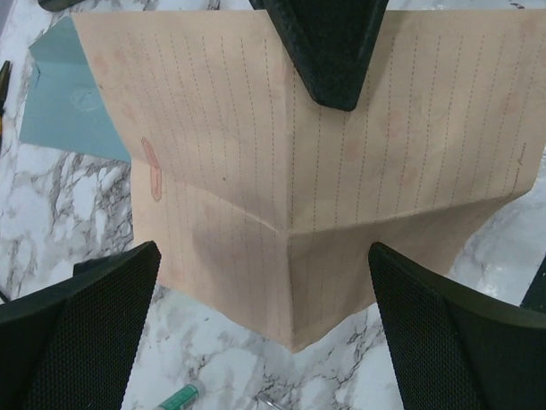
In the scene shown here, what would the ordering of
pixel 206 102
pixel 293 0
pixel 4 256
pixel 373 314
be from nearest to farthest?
pixel 293 0, pixel 206 102, pixel 373 314, pixel 4 256

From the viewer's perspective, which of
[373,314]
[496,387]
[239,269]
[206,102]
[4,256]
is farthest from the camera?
[4,256]

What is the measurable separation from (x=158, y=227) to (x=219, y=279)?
0.143ft

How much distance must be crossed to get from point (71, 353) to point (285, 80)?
0.09 m

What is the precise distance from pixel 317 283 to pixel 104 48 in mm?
130

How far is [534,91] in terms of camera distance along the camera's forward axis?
0.12m

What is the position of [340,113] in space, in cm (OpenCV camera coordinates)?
(2.1, -2.9, 10.9)

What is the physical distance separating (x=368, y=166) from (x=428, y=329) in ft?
0.18

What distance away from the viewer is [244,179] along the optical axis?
13.2 cm

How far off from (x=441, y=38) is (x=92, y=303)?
5.12 inches

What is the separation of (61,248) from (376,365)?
0.39m

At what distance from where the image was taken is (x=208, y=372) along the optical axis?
358 millimetres

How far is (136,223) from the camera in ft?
0.64

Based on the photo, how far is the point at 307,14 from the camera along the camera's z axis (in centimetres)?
8.7

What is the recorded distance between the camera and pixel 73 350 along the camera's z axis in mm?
89

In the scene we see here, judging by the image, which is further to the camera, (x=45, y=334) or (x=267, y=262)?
(x=267, y=262)

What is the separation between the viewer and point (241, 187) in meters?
0.14

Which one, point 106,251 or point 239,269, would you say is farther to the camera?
point 106,251

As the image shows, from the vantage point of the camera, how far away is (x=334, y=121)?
0.11m

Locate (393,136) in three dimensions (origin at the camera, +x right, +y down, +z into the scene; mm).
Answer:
(41, -23, 117)

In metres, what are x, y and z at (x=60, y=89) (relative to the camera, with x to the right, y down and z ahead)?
(-0.277, -0.151, 0.457)

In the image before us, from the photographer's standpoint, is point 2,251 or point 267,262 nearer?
point 267,262

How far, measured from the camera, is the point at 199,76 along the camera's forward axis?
120 mm
